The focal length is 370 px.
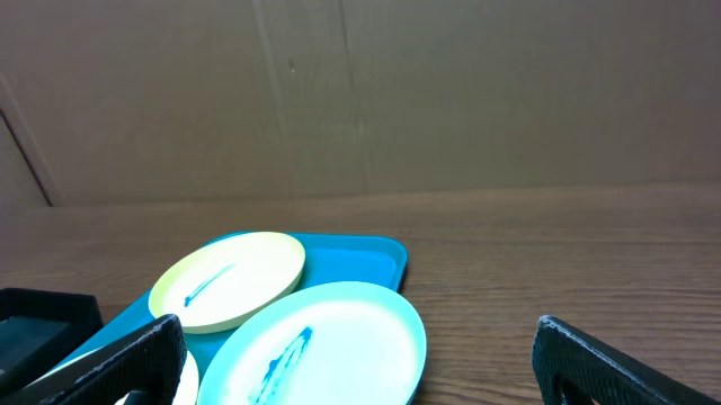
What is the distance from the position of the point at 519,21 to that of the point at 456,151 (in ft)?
0.645

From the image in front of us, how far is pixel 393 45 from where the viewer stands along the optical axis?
54.2cm

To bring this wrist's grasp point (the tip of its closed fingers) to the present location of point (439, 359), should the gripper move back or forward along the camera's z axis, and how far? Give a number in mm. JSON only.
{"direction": "forward", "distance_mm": 212}

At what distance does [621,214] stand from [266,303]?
0.448m

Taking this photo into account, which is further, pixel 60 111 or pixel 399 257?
pixel 60 111

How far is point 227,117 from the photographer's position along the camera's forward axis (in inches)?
26.20

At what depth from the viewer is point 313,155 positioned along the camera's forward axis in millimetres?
651

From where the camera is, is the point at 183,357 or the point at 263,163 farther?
the point at 263,163

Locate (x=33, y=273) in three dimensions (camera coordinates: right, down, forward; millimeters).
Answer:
(-508, 114, 567)

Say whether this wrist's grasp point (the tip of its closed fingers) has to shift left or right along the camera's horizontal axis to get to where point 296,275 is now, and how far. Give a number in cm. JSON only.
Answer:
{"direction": "left", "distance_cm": 6.9}

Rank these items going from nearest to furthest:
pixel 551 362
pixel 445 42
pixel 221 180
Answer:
pixel 551 362, pixel 445 42, pixel 221 180

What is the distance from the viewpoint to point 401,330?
1.039 ft

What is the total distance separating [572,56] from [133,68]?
28.89 inches

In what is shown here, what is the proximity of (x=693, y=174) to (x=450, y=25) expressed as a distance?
0.401m

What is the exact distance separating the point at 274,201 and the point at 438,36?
1.302 feet

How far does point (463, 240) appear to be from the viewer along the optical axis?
1.532ft

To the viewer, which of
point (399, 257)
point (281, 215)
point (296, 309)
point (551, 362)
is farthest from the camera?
point (281, 215)

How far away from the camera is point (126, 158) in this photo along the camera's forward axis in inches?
30.28

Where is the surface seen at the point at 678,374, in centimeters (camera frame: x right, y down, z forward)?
(23.2, 12.5, 26.2)

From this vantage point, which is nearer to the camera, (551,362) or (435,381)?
(551,362)

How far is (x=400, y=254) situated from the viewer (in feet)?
1.430

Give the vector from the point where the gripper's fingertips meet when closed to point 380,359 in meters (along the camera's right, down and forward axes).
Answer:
(0.020, 0.099, 0.214)

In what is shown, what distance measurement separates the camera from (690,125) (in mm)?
486

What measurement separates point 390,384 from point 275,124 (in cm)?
48.7

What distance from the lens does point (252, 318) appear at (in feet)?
1.131

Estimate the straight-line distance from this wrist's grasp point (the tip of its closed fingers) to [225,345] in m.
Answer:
0.269

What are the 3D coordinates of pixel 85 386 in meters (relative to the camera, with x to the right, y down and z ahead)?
(-0.047, 0.032, 0.062)
